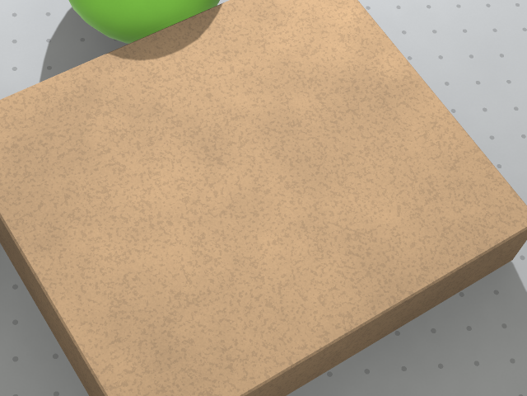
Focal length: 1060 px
The camera sees the surface at (283, 273) at a depth of forty centimetres.
The z-distance from the camera to the surface at (252, 71) is forty-four centimetres.
distance from the surface at (132, 243) to the surface at (374, 308) is roughly nine centimetres
Looking at the surface at (328, 23) and the surface at (132, 243), what sits nearer the lens is the surface at (132, 243).
The surface at (235, 205) is at a depth of forty-one centimetres.
The estimated depth of the surface at (403, 69) from the camera is forty-five centimetres.
